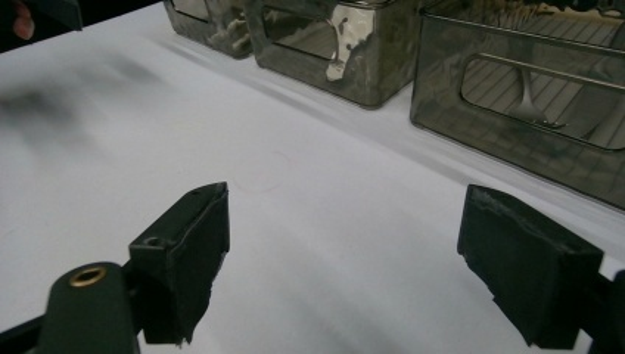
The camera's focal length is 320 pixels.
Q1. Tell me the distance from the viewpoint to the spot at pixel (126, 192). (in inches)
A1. 8.6

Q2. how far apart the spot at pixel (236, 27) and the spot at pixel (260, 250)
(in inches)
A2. 9.6

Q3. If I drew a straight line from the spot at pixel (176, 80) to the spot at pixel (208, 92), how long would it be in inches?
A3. 2.1

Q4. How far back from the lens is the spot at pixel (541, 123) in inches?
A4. 6.5

